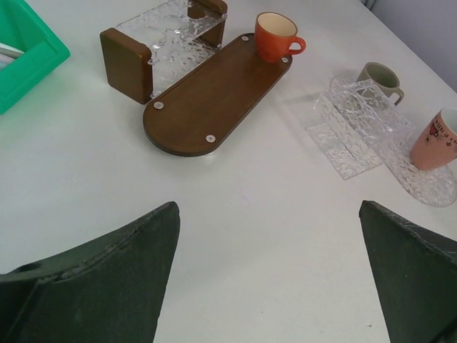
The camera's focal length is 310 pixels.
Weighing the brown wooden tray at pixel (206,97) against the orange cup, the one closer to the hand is the brown wooden tray.
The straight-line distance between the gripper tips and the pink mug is 36.6 cm.
